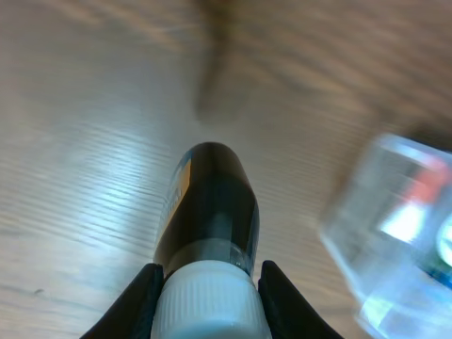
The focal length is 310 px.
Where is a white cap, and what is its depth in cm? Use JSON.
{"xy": [209, 309], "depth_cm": 7.0}
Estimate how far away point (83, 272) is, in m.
0.286
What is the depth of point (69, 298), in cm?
29.6
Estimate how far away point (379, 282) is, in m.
0.206
